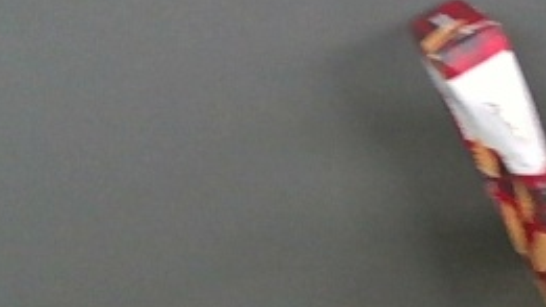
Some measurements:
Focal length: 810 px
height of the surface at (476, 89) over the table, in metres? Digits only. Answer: 0.107
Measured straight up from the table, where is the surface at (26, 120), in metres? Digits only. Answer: 0.000
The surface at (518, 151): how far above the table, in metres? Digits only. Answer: 0.107
